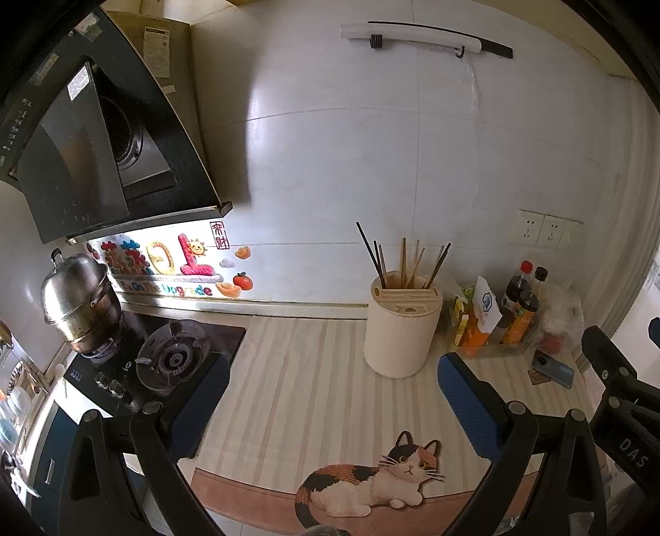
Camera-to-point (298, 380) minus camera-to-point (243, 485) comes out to 19 centimetres.
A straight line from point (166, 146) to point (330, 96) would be 31 centimetres long.
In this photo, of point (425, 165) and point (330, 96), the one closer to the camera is point (330, 96).
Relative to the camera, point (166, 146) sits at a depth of 33 centimetres.
